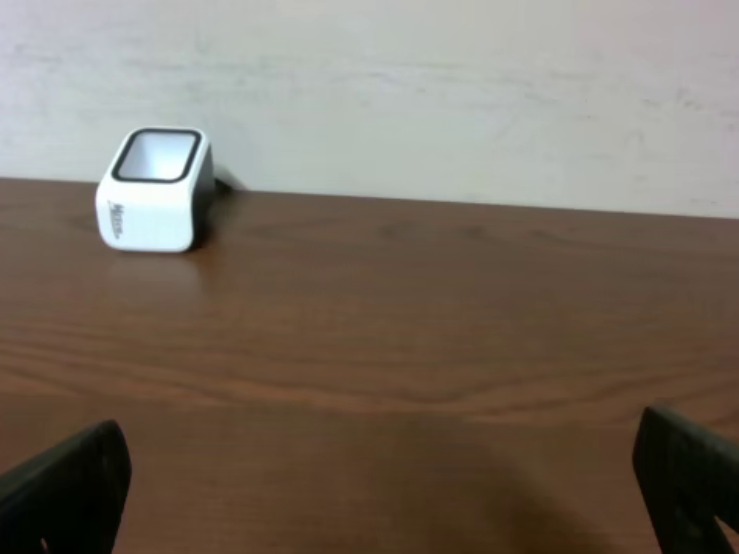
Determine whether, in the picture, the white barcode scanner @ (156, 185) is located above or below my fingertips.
above
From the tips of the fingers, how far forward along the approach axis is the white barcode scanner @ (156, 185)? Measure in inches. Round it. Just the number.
15
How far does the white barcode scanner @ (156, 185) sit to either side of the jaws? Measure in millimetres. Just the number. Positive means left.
+198
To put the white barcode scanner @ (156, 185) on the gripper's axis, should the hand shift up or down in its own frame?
down
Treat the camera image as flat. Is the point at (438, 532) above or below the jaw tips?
below
